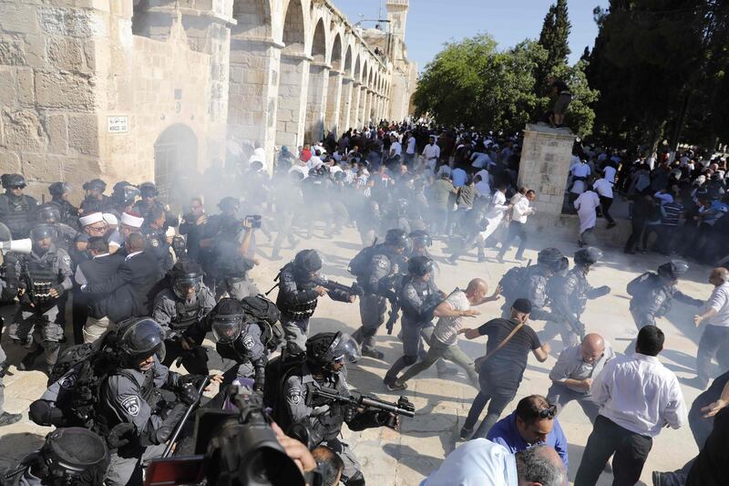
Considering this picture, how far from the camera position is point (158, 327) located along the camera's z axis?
2.94 metres

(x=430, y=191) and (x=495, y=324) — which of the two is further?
(x=430, y=191)

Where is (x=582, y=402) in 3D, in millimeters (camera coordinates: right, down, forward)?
(1784, 1304, 4223)

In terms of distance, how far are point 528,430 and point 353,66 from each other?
23.6m

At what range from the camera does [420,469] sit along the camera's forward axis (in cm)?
408

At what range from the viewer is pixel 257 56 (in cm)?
1243

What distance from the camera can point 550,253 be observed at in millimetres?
5531

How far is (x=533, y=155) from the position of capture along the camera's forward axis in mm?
11766

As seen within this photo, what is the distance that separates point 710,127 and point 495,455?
76.1ft

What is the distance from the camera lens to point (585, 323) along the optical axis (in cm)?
731

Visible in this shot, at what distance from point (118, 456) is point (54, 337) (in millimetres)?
2422

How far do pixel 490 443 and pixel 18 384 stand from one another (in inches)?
174

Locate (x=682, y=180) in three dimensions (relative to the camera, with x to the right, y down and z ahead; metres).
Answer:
(9.04, -1.79, 14.70)

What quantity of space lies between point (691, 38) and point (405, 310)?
13.2 meters

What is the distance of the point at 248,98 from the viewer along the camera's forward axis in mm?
12781

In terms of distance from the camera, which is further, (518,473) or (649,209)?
(649,209)

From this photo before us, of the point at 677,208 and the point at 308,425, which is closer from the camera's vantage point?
the point at 308,425

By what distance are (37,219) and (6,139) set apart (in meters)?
2.46

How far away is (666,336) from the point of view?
23.7 feet

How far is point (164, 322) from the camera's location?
4.11 metres

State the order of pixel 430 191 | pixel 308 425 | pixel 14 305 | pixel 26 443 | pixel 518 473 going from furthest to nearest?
pixel 430 191 > pixel 14 305 > pixel 26 443 > pixel 308 425 > pixel 518 473

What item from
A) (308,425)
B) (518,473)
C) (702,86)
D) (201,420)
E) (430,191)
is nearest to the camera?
(201,420)

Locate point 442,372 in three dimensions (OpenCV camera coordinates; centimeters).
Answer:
(84, 139, 554)
